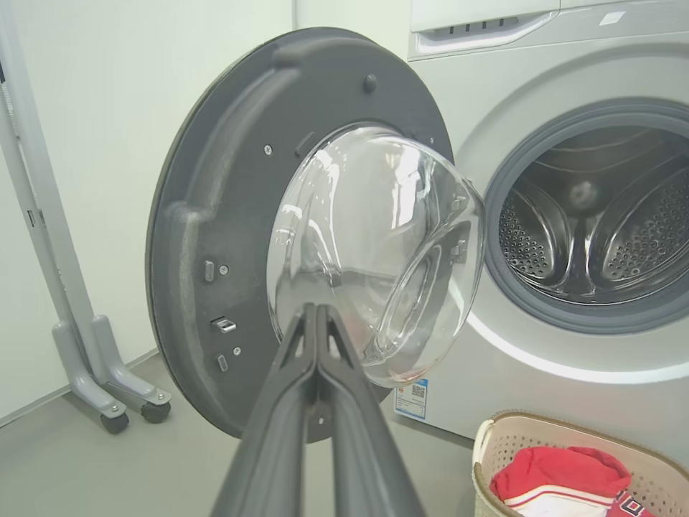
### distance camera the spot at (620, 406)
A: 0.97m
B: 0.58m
B

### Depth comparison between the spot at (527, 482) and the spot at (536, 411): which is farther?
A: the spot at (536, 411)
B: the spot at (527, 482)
A

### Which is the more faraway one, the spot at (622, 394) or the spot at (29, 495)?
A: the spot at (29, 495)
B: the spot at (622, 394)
B

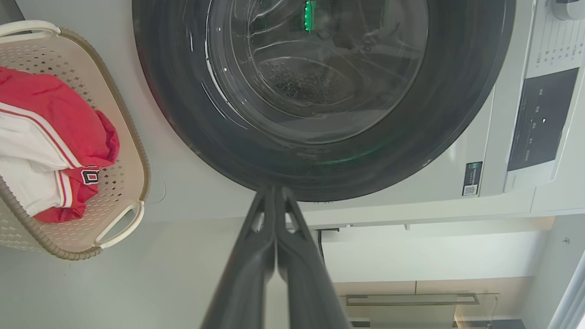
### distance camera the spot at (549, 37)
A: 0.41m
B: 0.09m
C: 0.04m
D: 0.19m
A

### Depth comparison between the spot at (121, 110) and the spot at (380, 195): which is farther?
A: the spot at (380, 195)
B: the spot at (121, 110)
A

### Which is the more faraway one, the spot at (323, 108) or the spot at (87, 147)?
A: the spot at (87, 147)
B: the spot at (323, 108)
B

